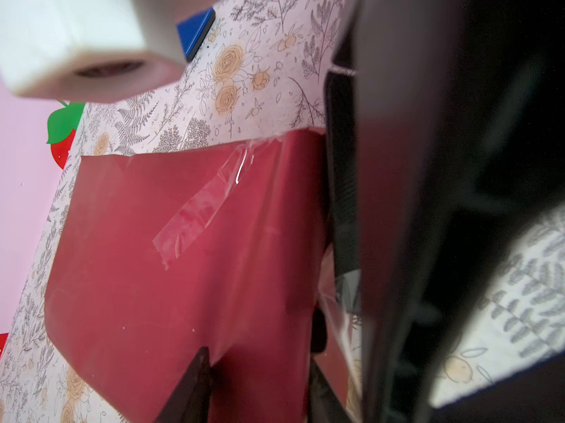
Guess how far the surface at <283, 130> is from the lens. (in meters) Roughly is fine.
0.20 m
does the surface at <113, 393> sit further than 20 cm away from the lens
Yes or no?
no
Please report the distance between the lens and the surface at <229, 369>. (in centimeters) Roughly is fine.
8 cm
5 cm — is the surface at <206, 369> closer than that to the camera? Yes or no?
no
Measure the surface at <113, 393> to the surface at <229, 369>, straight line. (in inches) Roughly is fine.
3 in
